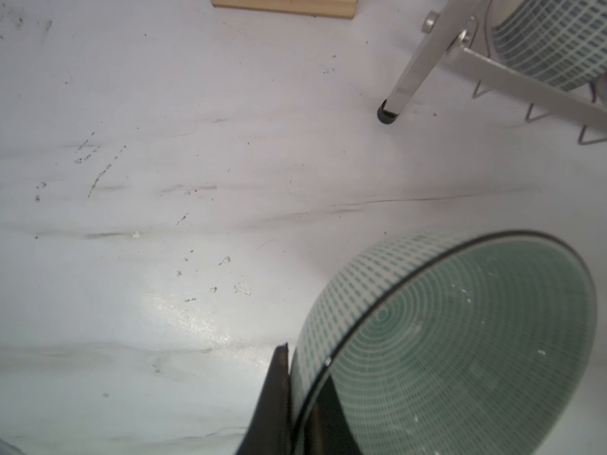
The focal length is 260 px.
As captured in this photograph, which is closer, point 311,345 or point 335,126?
point 311,345

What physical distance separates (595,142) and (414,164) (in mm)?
146

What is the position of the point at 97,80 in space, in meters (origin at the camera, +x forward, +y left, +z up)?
(0.202, 0.173, 0.115)

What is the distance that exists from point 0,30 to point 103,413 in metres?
0.311

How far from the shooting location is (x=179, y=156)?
0.662ft

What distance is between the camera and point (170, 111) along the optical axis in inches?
7.97

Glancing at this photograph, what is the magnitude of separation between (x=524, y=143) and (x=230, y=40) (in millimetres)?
255

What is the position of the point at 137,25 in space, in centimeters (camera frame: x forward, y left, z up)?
(20.4, 14.2, 16.1)

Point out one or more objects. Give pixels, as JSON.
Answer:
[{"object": "mint bowl", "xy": [453, 345]}]

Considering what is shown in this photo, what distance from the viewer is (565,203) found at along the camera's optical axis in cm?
20.8

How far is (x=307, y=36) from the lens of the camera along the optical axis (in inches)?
8.16

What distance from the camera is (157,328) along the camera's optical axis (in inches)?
7.76

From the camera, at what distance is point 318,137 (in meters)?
0.205

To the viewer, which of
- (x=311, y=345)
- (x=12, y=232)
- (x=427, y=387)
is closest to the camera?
(x=311, y=345)

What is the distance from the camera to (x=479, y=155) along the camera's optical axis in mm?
208

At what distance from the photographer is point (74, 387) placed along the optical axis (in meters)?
0.193

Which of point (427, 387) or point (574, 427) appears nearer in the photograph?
point (427, 387)

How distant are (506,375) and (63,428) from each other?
0.962 feet
